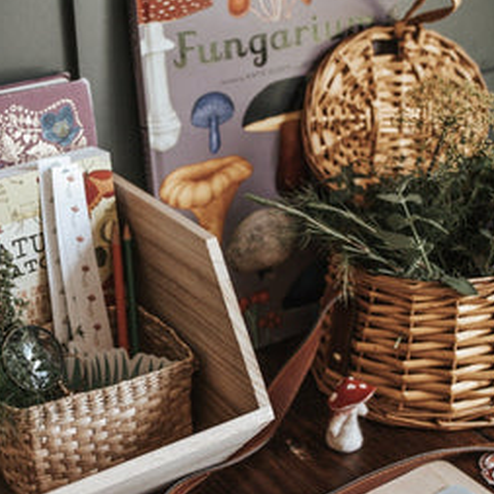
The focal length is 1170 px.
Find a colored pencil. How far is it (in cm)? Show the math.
Pixel: (129, 288)
Endpoints: (125, 225), (133, 354)
Apparent size = sqrt((133 - 125)^2 + (354 - 225)^2) = 129 px
Actual size: about 11.1 cm
Depth = focal length * actual size / apparent size = 1170 * 11.1 / 129 = 100.7 cm
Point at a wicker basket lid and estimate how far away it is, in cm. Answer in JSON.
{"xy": [377, 92], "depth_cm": 114.0}
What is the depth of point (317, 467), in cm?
97.8
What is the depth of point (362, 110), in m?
1.139
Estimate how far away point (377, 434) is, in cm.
101.2
